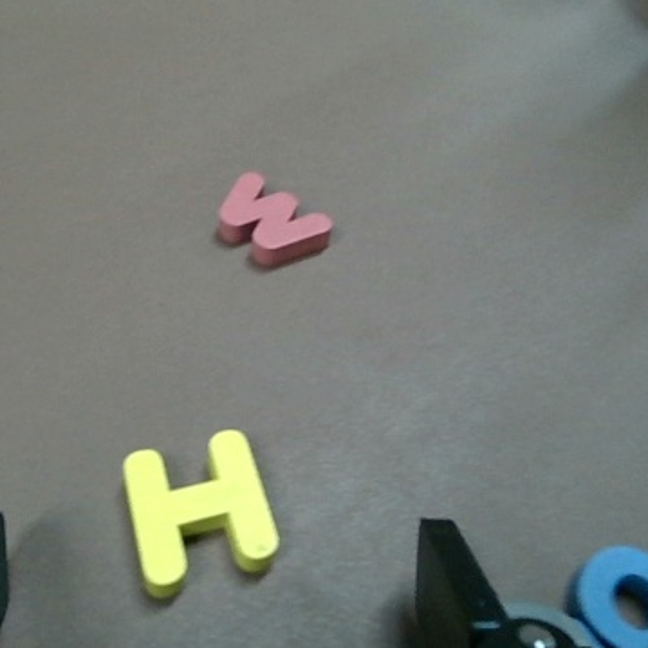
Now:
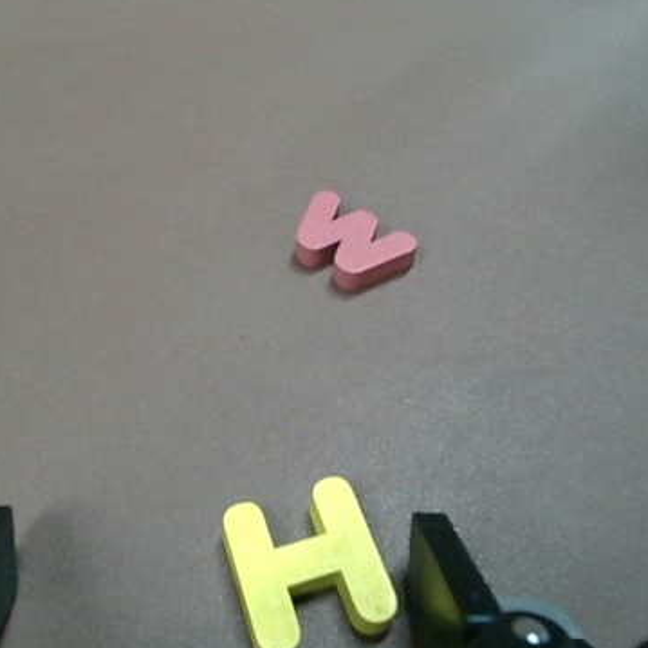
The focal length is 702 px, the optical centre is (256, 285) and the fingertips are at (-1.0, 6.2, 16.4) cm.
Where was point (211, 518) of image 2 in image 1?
[115, 463]
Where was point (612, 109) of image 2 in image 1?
[530, 114]
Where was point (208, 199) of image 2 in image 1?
[141, 176]
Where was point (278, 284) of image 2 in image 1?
[200, 257]
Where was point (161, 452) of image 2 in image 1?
[74, 403]
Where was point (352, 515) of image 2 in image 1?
[244, 464]
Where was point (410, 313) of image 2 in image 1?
[321, 288]
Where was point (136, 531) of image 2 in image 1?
[44, 472]
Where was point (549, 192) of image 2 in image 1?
[462, 186]
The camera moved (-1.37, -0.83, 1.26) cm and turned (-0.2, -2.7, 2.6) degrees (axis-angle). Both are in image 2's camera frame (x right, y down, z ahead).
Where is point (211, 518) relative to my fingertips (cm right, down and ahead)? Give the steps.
Same point in image 1: (115, 463)
Lens distortion: small
Corrected for the turn = (115, 463) rotated by (0.2, 2.7, -2.6) degrees = (157, 464)
Disparity in x = 157 - 211 = -54 px
Pixels from centre = 157 - 256 = -99 px
Depth = (focal length · move right - pixels from centre · move ahead) / disparity = (702 · (-1.37) - (-99) · 1.26) / (-54) = (-961.74 - (-124.74)) / (-54) = -837 / (-54) = 15.5 cm
Right of the camera = (x - centre x) · depth / focal length = (211 - 256) · 15.5 / 702 = -1.0 cm
Down from the camera = (y - centre y) · depth / focal length = (518 - 285) · 15.5 / 702 = 5.1 cm
Offset = (right, down, depth) - fingertips = (-1.0, 5.1, 15.5) - (-1.0, 6.2, 16.4) = (0.0, -1.1, -0.9) cm
If I closed now, would that point be between the fingertips? maybe
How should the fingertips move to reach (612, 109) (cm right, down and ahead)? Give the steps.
Same point in image 1: (530, 114)
Lens distortion: small
Corrected for the turn = (530, 114) rotated by (0.2, 2.7, -2.6) degrees = (561, 95)
Disparity in x = 561 - 612 = -51 px
Pixels from centre = 561 - 256 = 305 px
Depth = (focal length · move right - pixels from centre · move ahead) / disparity = (702 · (-1.37) - 305 · 1.26) / (-51) = (-961.74 - 384.3) / (-51) = -1346.04 / (-51) = 26.4 cm
Right of the camera ≈ 13.5 cm
Down from the camera ≈ -6.7 cm
Offset = (right, down, depth) - fingertips = (13.5, -6.7, 26.4) - (-1.0, 6.2, 16.4) = (14.5, -12.9, 10.0) cm
If I closed now, would that point be between the fingertips? no
